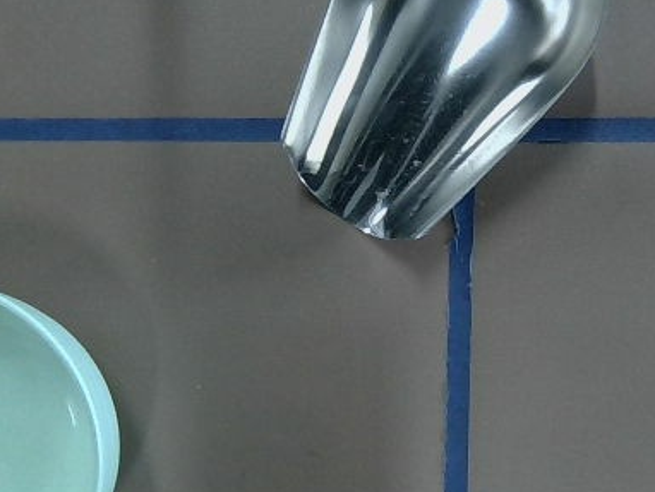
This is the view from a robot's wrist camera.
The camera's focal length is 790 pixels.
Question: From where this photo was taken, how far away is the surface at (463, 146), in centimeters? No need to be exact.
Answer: 31

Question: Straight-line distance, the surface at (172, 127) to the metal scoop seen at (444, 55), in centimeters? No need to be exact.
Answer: 12

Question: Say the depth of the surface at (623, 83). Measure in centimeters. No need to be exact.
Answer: 32

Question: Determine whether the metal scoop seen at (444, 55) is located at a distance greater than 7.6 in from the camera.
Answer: yes

